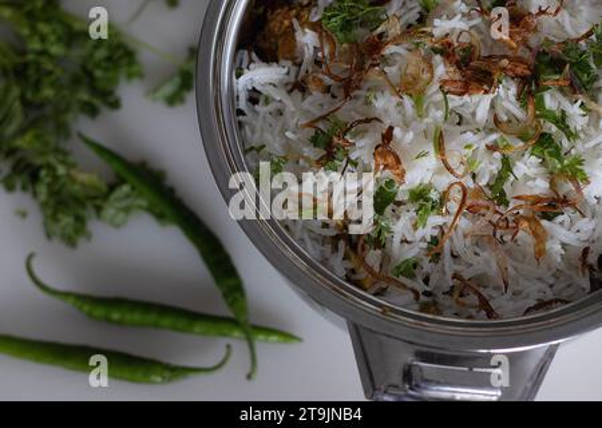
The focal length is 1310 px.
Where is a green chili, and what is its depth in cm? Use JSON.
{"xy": [155, 316], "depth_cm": 50.4}
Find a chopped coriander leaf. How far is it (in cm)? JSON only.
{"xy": [559, 159], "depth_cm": 41.6}
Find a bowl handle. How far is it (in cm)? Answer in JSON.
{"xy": [446, 371], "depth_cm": 41.3}
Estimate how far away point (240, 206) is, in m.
0.417
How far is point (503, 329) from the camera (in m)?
0.402
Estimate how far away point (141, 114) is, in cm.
53.1
